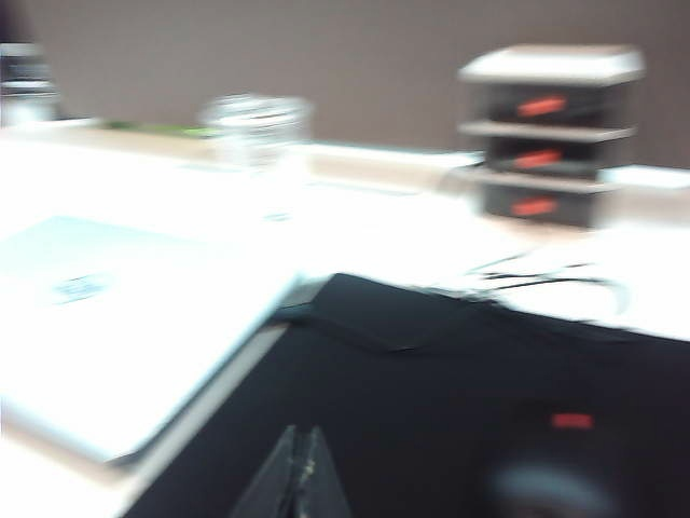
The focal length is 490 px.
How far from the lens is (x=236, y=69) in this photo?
0.756 metres

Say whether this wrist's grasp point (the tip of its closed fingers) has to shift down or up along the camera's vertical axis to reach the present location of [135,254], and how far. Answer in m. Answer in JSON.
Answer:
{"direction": "up", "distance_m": 0.040}

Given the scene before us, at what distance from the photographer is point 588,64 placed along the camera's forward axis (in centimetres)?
44.4

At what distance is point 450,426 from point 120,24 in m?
0.835

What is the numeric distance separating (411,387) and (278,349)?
0.096 m

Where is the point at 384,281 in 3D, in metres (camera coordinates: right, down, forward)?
(0.028, 0.020, 0.414)

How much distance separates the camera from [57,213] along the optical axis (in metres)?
0.539

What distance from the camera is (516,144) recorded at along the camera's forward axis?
1.545ft

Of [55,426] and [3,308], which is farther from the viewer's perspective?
[3,308]

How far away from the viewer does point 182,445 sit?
0.272 metres

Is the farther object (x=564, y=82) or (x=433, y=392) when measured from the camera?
(x=564, y=82)

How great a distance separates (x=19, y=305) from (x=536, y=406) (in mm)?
379

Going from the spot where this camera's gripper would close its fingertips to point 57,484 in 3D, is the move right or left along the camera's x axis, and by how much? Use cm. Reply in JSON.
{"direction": "left", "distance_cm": 14.9}

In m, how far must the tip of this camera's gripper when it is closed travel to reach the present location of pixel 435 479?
0.176

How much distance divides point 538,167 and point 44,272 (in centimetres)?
45.5

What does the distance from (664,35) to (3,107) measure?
1170mm

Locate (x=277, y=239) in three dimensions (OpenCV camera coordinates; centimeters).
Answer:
(-7.6, -1.9, 50.8)

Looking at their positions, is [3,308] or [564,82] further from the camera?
[564,82]

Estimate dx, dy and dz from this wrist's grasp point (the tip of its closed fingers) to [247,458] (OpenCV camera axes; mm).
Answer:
(-47, 70, 168)

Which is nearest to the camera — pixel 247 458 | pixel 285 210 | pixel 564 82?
pixel 247 458

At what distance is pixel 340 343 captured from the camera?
0.343 m

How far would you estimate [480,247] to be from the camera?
47.3 cm

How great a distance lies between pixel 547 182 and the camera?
1.538 ft

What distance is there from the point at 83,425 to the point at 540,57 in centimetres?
49.2

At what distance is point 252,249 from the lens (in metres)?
0.445

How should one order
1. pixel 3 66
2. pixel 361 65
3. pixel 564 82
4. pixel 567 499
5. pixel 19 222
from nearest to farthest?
pixel 567 499 → pixel 564 82 → pixel 19 222 → pixel 361 65 → pixel 3 66

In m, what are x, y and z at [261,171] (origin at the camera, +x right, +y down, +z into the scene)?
(-0.091, -0.087, 0.496)
